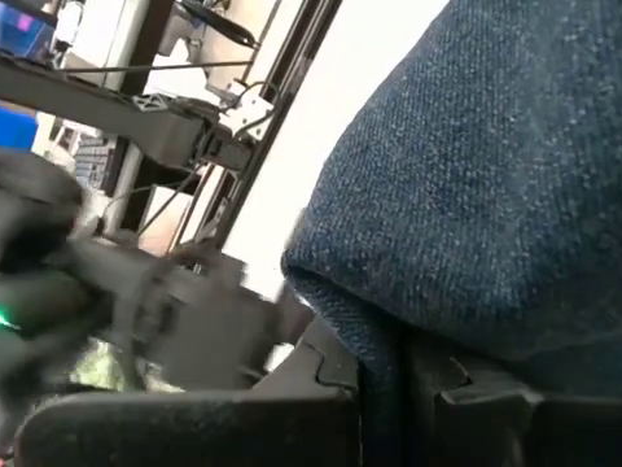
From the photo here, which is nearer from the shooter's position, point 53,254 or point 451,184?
point 451,184

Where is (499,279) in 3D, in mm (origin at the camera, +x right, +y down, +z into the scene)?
(35, 9, 76)

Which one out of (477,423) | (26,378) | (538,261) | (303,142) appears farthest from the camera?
(303,142)

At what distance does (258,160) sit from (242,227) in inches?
3.95

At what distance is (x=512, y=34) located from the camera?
3.28 inches

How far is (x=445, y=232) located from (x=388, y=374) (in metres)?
0.029

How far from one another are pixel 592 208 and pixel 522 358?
3.2 cm

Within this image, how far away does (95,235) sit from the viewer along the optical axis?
245mm

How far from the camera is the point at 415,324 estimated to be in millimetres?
78

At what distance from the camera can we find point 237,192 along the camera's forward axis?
0.622 m

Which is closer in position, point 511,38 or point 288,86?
point 511,38

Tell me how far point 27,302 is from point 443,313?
191 mm

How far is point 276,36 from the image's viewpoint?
64.5cm

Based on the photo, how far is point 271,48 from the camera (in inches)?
25.49

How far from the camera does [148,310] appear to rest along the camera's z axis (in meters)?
0.215

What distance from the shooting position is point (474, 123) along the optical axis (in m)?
0.082

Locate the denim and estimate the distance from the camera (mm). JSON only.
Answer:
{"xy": [351, 305], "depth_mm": 82}

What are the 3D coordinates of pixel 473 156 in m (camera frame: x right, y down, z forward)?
(0.032, -0.015, 0.082)
